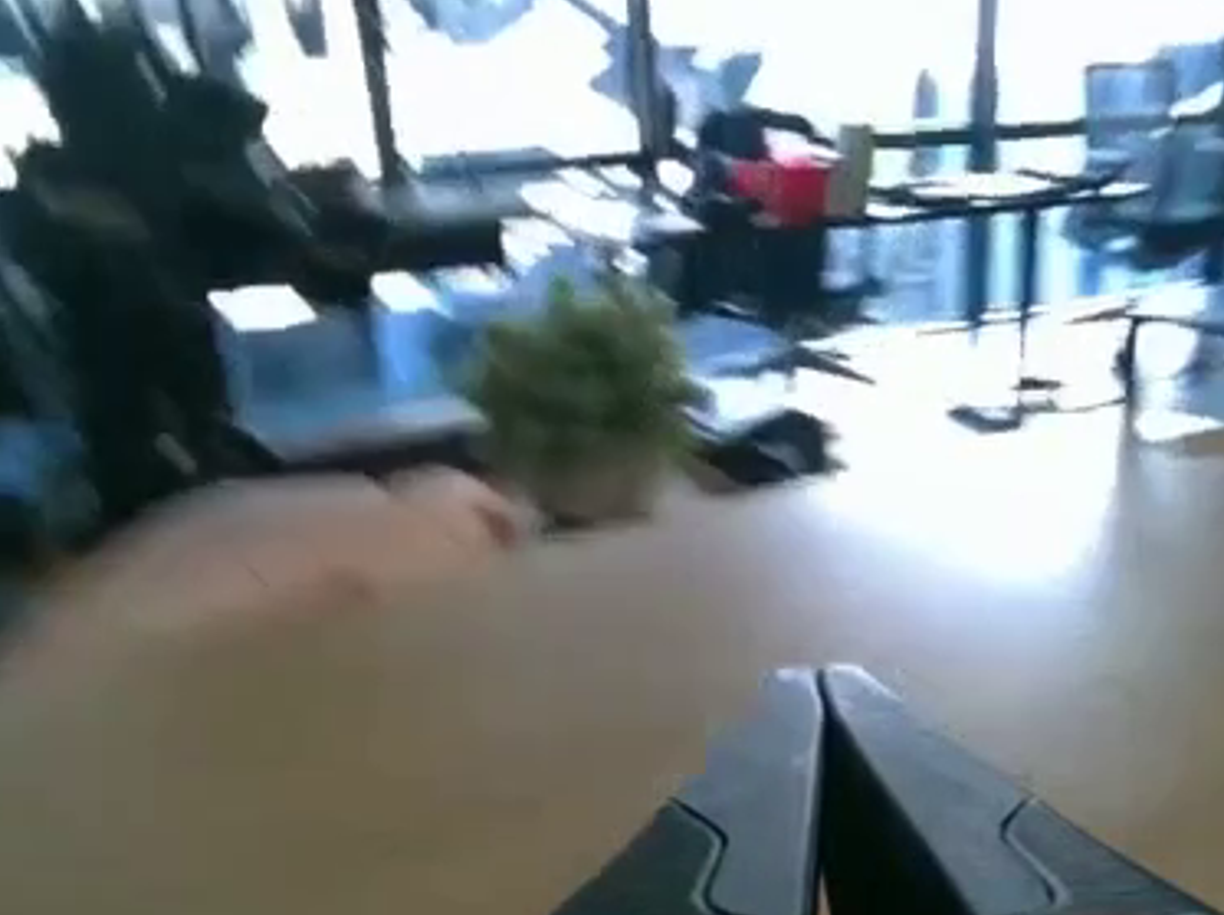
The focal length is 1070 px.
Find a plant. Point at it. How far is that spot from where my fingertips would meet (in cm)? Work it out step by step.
Where the fingertips would meet: pixel (828, 706), depth ~ 10.9 cm
Plant: pixel (575, 395), depth ~ 60.0 cm
Ahead = object depth - fingertip depth = 60.0 - 10.9 = 49.1 cm
Right of the fingertips ~ -9.5 cm
Down from the fingertips ~ -9.2 cm
Straight-line distance = sqrt(ahead**2 + right**2 + down**2) = sqrt(49.1**2 + (-9.5)**2 + (-9.2)**2) = 50.8 cm
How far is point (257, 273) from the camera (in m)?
0.565
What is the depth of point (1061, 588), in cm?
23.4
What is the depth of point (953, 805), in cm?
7.4
